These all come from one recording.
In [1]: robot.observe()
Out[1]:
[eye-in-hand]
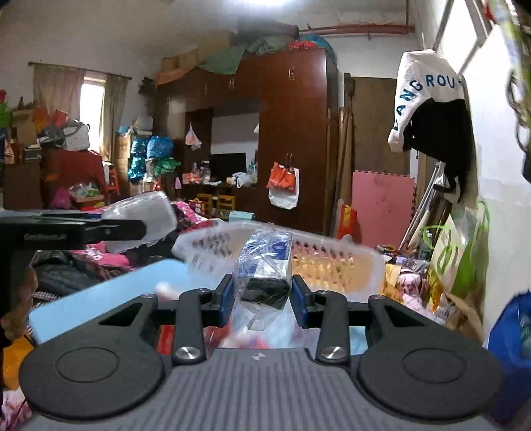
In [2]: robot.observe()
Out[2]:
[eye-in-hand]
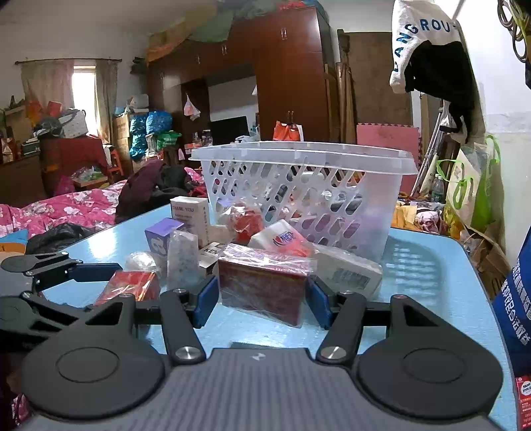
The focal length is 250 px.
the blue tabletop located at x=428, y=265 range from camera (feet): 0.8
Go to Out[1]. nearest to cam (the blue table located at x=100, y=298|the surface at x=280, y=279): surface at x=280, y=279
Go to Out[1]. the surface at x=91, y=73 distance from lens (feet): 8.2
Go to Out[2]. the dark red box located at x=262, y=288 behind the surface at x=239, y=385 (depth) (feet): 0.3
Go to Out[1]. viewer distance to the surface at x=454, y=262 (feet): 2.3
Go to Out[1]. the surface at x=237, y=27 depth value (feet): 8.1
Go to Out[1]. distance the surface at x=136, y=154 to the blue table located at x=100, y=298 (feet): 10.7
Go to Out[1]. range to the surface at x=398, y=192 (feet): 7.9
